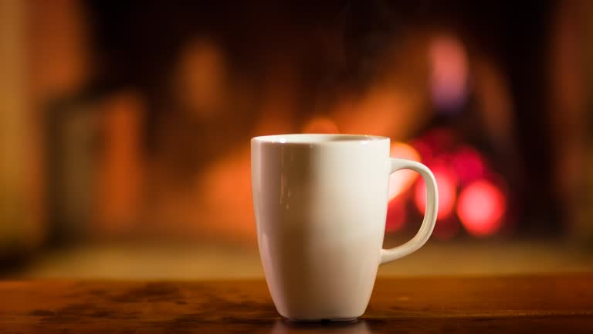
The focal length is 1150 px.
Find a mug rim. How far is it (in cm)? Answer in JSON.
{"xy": [316, 139], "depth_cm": 73.1}
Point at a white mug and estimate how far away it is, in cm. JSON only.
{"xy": [326, 219], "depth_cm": 66.8}
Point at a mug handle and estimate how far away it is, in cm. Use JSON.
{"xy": [427, 213], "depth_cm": 70.9}
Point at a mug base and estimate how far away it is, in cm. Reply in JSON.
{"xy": [324, 320], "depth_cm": 69.2}
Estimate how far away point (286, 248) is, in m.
0.677
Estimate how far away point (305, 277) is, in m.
0.680
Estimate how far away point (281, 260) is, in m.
0.683
